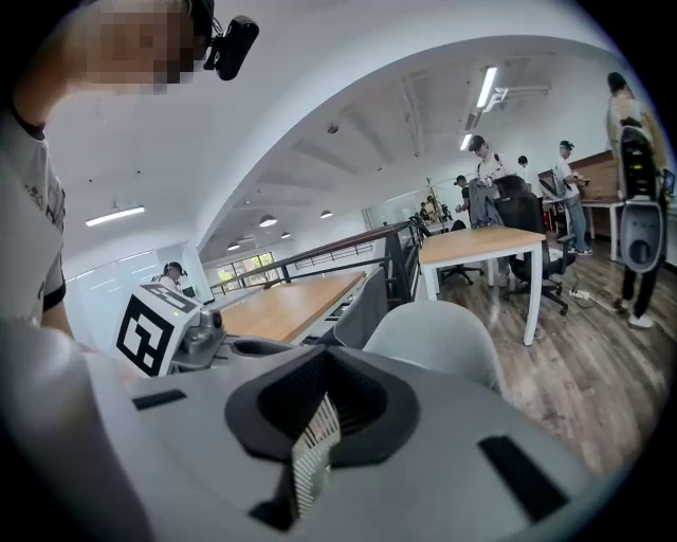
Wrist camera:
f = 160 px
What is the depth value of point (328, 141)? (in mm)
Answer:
3133 mm
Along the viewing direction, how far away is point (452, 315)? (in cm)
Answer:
28.9 cm
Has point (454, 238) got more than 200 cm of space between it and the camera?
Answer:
no
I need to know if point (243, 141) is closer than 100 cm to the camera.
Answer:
no
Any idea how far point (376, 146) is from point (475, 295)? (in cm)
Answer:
440.1 cm
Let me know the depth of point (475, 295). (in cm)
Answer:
137.3 cm
